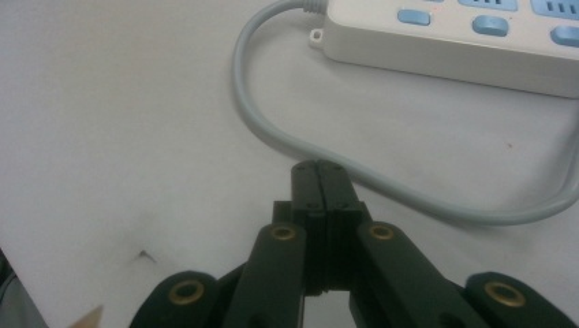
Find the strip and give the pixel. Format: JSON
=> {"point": [463, 47]}
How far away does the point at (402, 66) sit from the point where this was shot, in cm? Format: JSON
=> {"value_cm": 18.2}
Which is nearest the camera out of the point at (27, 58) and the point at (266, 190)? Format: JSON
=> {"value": "point at (266, 190)"}
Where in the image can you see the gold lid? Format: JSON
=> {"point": null}
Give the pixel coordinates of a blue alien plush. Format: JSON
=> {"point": null}
